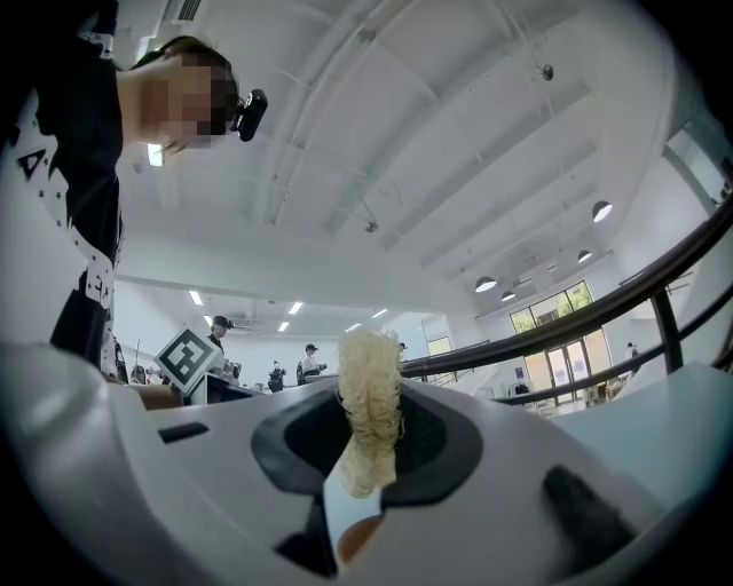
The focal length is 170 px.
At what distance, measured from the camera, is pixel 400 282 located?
13.900 ft

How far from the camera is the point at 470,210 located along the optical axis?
332.9 centimetres

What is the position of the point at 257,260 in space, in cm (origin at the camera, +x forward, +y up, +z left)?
(233.1, 51.5, 168.8)

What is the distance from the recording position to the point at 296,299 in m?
2.581

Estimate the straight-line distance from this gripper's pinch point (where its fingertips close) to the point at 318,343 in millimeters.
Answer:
6185

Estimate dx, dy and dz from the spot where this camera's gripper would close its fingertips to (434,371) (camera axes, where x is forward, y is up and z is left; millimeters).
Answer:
(631, -303, -309)

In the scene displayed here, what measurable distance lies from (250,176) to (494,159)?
3825 millimetres

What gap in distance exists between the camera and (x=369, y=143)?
76.57 inches

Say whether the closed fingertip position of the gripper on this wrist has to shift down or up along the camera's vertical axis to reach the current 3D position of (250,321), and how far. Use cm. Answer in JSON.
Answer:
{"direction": "down", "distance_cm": 77.8}

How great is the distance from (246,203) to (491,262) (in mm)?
6566

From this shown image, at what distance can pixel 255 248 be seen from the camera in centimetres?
236.0

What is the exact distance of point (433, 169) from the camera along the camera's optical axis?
2495mm

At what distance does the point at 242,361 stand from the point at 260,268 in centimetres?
370.4

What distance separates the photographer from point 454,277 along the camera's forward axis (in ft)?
18.084

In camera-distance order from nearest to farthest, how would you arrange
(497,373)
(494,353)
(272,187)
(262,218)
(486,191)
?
1. (494,353)
2. (272,187)
3. (262,218)
4. (486,191)
5. (497,373)

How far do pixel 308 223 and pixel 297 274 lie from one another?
1020 mm

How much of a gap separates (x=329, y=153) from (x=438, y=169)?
182.7cm

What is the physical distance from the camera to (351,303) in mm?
3262

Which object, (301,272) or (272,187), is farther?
(301,272)

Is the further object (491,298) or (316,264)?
(491,298)

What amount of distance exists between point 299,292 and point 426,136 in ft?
10.041

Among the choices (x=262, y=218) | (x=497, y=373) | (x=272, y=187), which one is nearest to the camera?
(x=272, y=187)

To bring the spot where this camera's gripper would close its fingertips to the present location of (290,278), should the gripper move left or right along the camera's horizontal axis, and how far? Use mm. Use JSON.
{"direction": "left", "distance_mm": 1245}

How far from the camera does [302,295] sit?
2672 millimetres

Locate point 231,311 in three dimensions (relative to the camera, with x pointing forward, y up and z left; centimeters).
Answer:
(448.6, -53.0, 418.4)

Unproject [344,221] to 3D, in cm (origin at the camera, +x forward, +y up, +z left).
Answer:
(301.3, 133.4, 45.7)

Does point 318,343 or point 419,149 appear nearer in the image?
point 419,149
